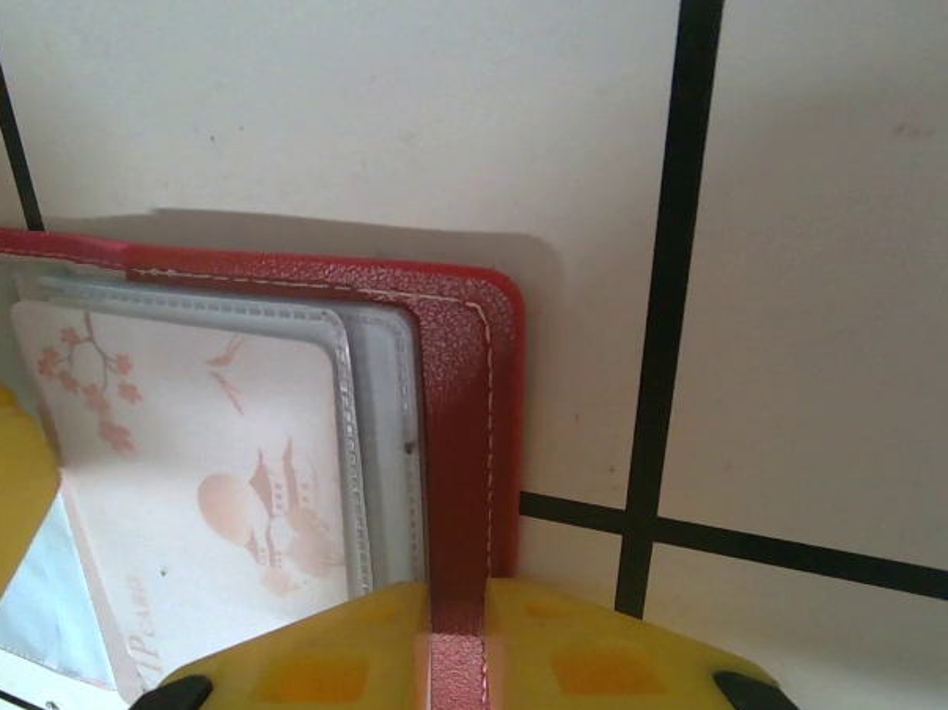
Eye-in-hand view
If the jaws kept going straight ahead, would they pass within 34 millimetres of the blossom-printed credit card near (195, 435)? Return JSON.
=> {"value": false}
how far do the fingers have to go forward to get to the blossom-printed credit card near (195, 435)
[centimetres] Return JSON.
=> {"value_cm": 1.2}
